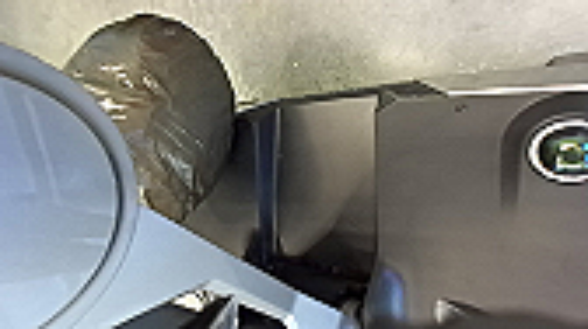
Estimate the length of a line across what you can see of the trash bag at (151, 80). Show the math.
True span ≈ 22.6 cm
Edge pixels: (116, 23), (213, 181)
Span in pixels = √((213 − 116)² + (181 − 23)²) = 185 px
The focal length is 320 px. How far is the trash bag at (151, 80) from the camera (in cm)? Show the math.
Distance = focal length × true span ÷ span in pixels = 320 × 22.6 ÷ 185 = 39.1 cm
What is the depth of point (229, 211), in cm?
54.1
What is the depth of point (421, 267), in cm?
34.8
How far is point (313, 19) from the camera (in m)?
0.66
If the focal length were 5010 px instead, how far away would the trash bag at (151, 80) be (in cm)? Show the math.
Distance = focal length × true span ÷ span in pixels = 5010 × 22.6 ÷ 185 = 612.0 cm
